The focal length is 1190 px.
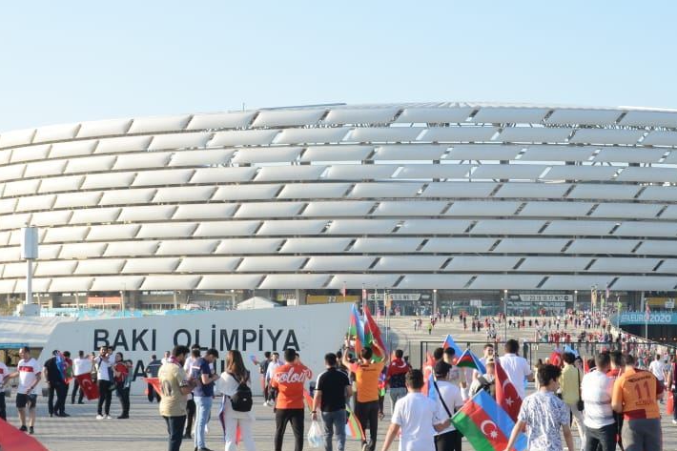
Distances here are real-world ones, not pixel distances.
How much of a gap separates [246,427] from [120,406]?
1580 centimetres

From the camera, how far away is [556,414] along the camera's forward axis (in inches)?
352

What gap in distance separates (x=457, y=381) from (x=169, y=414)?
3334 millimetres

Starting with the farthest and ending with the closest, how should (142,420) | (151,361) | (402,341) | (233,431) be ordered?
(402,341) → (151,361) → (142,420) → (233,431)

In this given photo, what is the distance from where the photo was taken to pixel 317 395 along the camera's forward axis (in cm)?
1386

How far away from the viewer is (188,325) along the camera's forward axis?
32395 mm

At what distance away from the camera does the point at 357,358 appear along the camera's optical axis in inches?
774

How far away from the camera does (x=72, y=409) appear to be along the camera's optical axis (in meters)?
27.6

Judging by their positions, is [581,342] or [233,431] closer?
[233,431]

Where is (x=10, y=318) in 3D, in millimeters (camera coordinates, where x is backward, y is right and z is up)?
(-34590, -9357, -2691)

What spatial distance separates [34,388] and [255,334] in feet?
44.5

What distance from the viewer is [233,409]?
13.6 metres

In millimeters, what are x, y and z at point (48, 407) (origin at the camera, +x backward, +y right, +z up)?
(-28238, -6800, -4286)

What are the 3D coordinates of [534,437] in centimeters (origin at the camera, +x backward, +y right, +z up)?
(-890, 149, -161)

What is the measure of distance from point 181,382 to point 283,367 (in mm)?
1299

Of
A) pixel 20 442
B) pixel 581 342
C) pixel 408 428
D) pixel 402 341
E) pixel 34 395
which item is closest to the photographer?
pixel 20 442

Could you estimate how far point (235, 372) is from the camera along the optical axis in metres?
13.7

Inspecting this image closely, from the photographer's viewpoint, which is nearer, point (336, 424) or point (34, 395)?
point (336, 424)

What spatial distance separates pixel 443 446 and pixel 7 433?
5.85 metres

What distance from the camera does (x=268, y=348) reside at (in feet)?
106

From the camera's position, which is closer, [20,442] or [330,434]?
[20,442]

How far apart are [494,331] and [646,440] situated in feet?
184

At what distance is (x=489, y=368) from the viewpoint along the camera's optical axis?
13.2 meters
